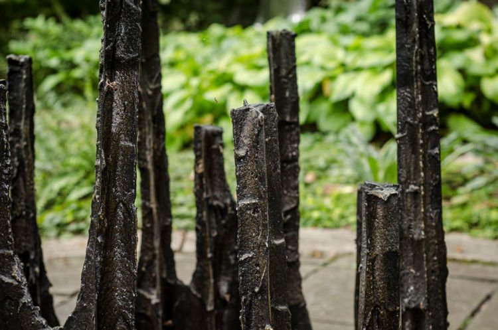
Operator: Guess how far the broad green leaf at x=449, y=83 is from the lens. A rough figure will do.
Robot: 2.9 metres
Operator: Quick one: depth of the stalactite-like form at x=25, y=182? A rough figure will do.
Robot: 1.3 metres
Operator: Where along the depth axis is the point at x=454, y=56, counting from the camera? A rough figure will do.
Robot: 3.1 metres
